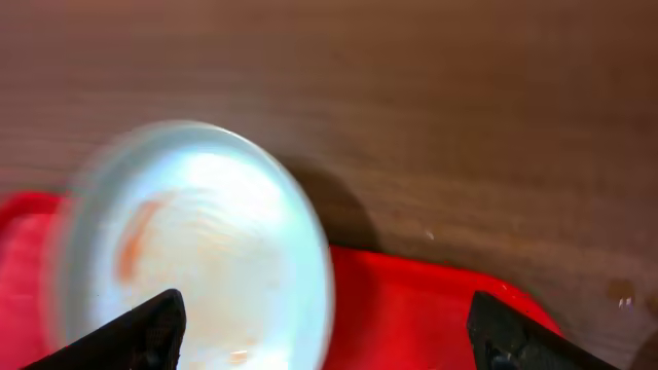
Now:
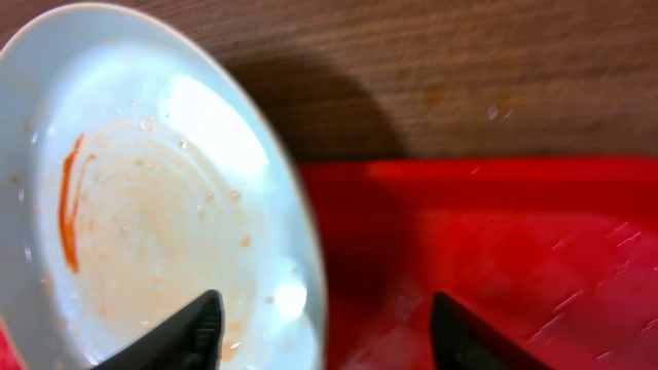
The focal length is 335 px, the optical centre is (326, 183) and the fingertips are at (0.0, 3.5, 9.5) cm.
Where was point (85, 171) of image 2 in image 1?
[165, 215]
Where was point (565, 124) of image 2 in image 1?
[463, 250]
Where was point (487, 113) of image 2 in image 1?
[425, 235]
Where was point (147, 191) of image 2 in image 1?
[209, 240]
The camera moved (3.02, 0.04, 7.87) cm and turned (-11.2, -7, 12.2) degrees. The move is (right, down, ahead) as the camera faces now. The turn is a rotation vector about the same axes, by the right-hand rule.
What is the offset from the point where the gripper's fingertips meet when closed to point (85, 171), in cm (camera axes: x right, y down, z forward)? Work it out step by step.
Same point in image 1: (165, 215)
Lens distortion: small
Without the rotation = (165, 215) rotated by (11.2, 7, -12.2) degrees = (217, 177)
Shift in x = 217 - 85 = 132 px
Pixels from centre = 217 - 326 = -109 px
Depth = (focal length × move right - pixels from centre × move ahead) / shift = (335 × 3.02 - (-109) × 7.87) / 132 = (1011.7 - (-857.83)) / 132 = 1869.53 / 132 = 14.2 cm
Right of the camera = (x - centre x) × depth / focal length = (85 - 326) × 14.2 / 335 = -10.2 cm
Down from the camera = (y - centre y) × depth / focal length = (171 - 183) × 14.2 / 335 = -0.5 cm
Offset = (right, down, depth) - fingertips = (-10.2, -0.5, 14.2) - (0.0, 3.5, 9.5) = (-10.2, -4.0, 4.7) cm
Would the fingertips close on that exact spot? no
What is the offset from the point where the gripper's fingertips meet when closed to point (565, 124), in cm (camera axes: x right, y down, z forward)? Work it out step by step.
Same point in image 1: (463, 250)
Lens distortion: small
Without the rotation = (463, 250) rotated by (11.2, 7, -12.2) degrees = (516, 150)
Shift in x = 516 - 565 = -49 px
Pixels from centre = 516 - 326 = 190 px
Depth = (focal length × move right - pixels from centre × move ahead) / shift = (335 × 3.02 - 190 × 7.87) / (-49) = (1011.7 - 1495.3) / (-49) = -483.6 / (-49) = 9.9 cm
Right of the camera ≈ 7.2 cm
Down from the camera ≈ -1.8 cm
Offset = (right, down, depth) - fingertips = (7.2, -1.8, 9.9) - (0.0, 3.5, 9.5) = (7.2, -5.3, 0.4) cm
Would the fingertips close on that exact spot? no
